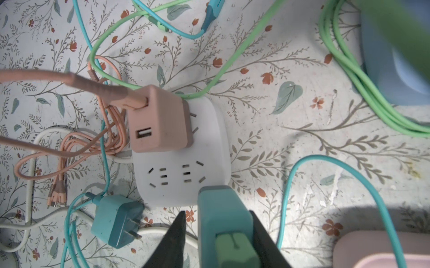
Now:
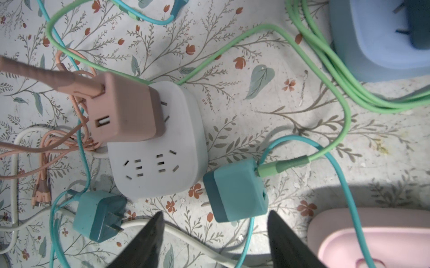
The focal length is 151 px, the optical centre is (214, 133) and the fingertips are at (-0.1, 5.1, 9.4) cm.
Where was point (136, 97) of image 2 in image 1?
[173, 110]
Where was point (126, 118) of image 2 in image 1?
[166, 131]
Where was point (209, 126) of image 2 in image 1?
[233, 139]
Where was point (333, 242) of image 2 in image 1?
[366, 266]
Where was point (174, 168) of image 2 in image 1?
[200, 179]
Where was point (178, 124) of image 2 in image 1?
[207, 136]
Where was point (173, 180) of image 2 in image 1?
[198, 191]
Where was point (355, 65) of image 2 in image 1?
[387, 88]
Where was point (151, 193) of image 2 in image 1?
[173, 202]
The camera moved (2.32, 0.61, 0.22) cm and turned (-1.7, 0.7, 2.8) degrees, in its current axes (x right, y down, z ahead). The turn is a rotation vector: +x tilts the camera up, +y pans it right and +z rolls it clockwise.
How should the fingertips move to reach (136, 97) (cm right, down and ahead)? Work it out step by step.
Same point in image 1: (173, 110)
Lens distortion: small
With the camera's turn undone = (173, 110) rotated by (1.7, -0.7, -2.8) degrees = (170, 107)
Disparity in x = 170 - 136 = 34 px
Pixels from centre = 170 - 214 = -44 px
Depth = (focal length * move right - pixels from centre * move ahead) / disparity = (151 * 2.32 - (-44) * 0.22) / 34 = (350.32 - (-9.68)) / 34 = 360 / 34 = 10.6 cm
Right of the camera = (x - centre x) * depth / focal length = (136 - 214) * 10.6 / 151 = -5.5 cm
Down from the camera = (y - centre y) * depth / focal length = (97 - 133) * 10.6 / 151 = -2.5 cm
From the fingertips = (right, down, depth) - fingertips = (-5.5, -2.5, 10.6) - (-0.1, 5.1, 9.4) = (-5.4, -7.6, 1.2) cm
If I closed now, would that point be between the fingertips? no
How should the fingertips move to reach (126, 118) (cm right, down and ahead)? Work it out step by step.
Same point in image 1: (166, 131)
Lens distortion: small
With the camera's turn undone = (166, 131) rotated by (1.7, -0.7, -2.8) degrees = (164, 129)
Disparity in x = 164 - 126 = 38 px
Pixels from centre = 164 - 214 = -50 px
Depth = (focal length * move right - pixels from centre * move ahead) / disparity = (151 * 2.32 - (-50) * 0.22) / 38 = (350.32 - (-11)) / 38 = 361.32 / 38 = 9.5 cm
Right of the camera = (x - centre x) * depth / focal length = (126 - 214) * 9.5 / 151 = -5.5 cm
Down from the camera = (y - centre y) * depth / focal length = (118 - 133) * 9.5 / 151 = -0.9 cm
From the fingertips = (right, down, depth) - fingertips = (-5.5, -0.9, 9.5) - (-0.1, 5.1, 9.4) = (-5.4, -6.0, 0.1) cm
If I closed now, would that point be between the fingertips? no
